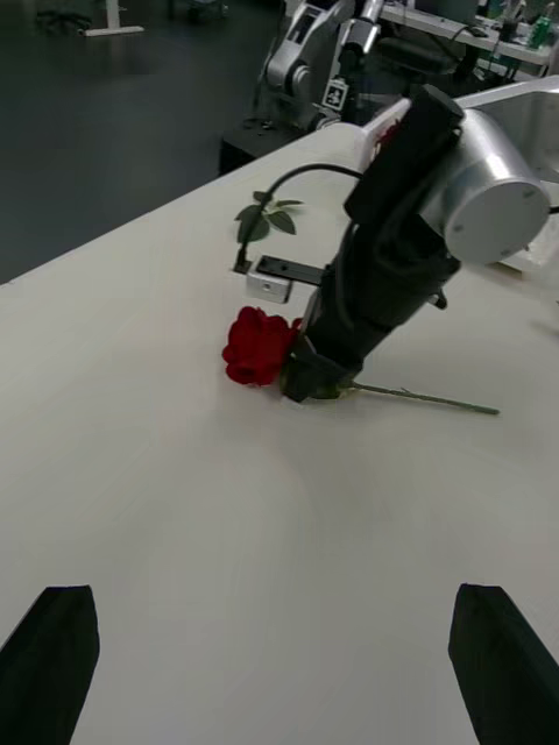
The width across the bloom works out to 65 mm.
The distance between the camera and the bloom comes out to 443 mm.
